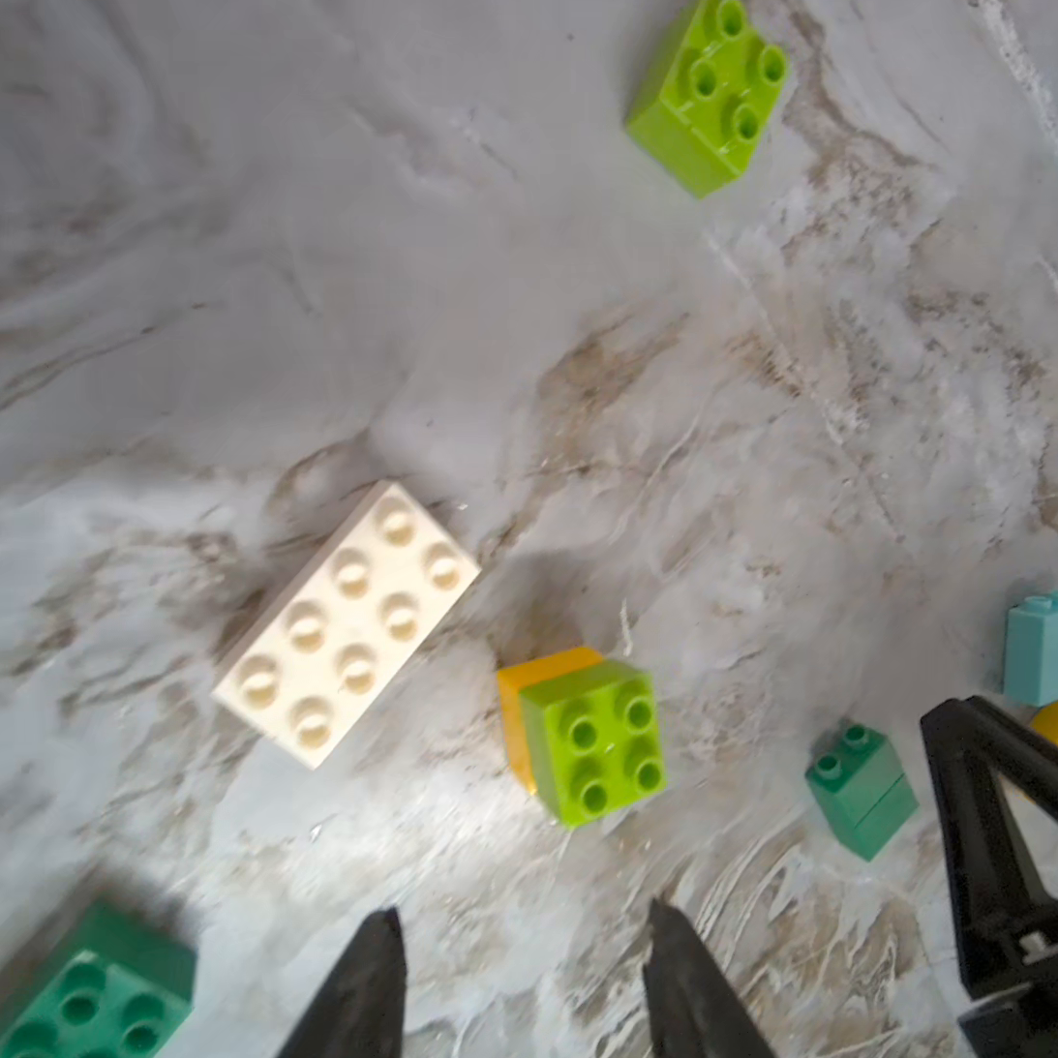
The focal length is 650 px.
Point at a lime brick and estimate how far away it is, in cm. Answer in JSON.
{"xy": [705, 103], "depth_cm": 17.0}
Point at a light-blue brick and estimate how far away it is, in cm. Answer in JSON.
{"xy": [1046, 627], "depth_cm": 27.7}
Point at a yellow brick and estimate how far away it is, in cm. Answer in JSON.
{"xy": [582, 655], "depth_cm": 19.3}
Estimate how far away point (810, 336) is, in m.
0.224
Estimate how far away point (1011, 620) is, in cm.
28.8
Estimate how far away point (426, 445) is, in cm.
18.0
